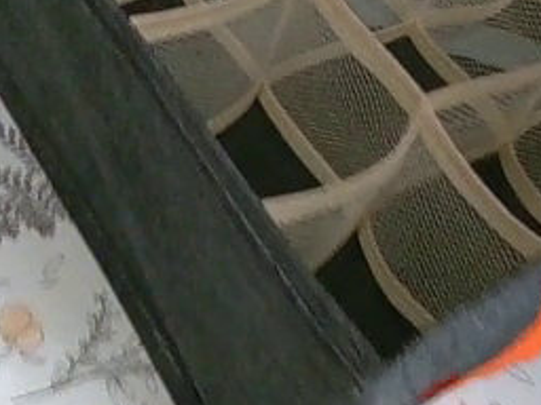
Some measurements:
Q1. I'm trying to figure out if pixel [176, 395] or pixel [512, 207] is closer to the camera. Which?
1: pixel [512, 207]
2: pixel [176, 395]
A1. 2

Q2. How far is pixel [239, 214] from pixel [176, 395]?
1: 8.3 inches
2: 17.7 inches
3: 1.8 inches
4: 3.9 inches
A2. 4

Q3. Between pixel [239, 214] and pixel [85, 98], which is at greater depth?
1: pixel [239, 214]
2: pixel [85, 98]
A3. 2

Q4. How far from the camera would you say pixel [527, 209] is?
1: 12.5 inches
2: 24.3 inches
A4. 1

Q5. farther from camera: pixel [527, 188] or pixel [370, 58]?
1: pixel [370, 58]
2: pixel [527, 188]
A5. 2

